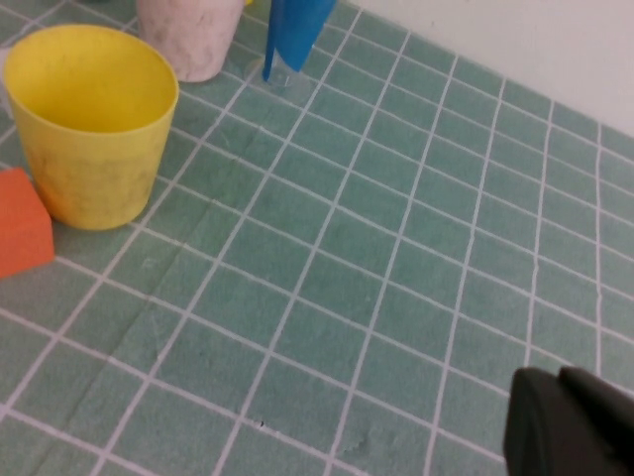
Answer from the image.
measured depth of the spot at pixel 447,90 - 53 cm.
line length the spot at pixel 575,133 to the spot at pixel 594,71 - 6 cm.
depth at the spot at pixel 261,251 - 36 cm.
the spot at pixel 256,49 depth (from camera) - 49 cm.
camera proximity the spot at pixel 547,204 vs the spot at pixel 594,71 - The spot at pixel 547,204.
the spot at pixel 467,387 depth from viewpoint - 35 cm.
